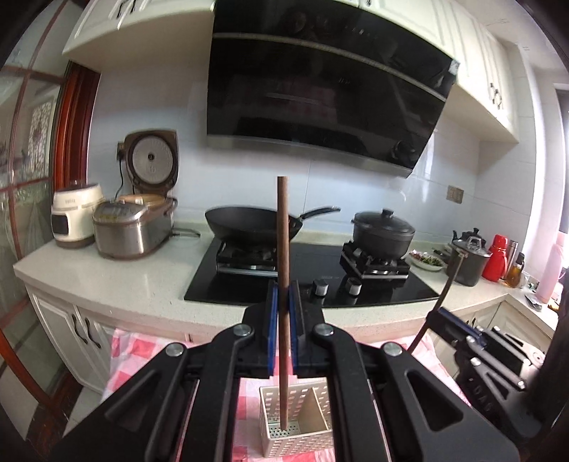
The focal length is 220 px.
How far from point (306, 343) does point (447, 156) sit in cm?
142.6

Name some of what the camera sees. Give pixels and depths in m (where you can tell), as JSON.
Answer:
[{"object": "white perforated basket", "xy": [297, 423]}, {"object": "brown chopstick", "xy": [283, 284], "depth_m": 0.116}, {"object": "range hood", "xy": [320, 89], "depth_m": 0.622}]

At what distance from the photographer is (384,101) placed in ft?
2.094

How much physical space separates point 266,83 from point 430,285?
0.928m

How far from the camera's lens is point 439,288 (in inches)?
26.15

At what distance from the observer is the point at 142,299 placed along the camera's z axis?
0.441m

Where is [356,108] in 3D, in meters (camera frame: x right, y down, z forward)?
(0.263, -0.455, 0.674)

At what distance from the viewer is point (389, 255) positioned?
0.683m

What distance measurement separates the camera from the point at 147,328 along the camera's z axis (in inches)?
16.74

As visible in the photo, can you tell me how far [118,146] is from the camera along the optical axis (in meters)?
0.765

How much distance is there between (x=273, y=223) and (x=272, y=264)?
188mm

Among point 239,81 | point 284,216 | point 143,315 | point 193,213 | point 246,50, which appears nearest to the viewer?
point 284,216

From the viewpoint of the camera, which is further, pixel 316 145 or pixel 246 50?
pixel 316 145

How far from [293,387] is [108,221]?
65.1 centimetres

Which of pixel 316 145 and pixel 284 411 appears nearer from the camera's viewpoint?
pixel 284 411

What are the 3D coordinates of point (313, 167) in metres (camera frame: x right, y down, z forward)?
(0.130, -0.295, 0.934)

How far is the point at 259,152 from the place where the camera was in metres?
0.887

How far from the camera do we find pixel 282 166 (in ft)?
3.008
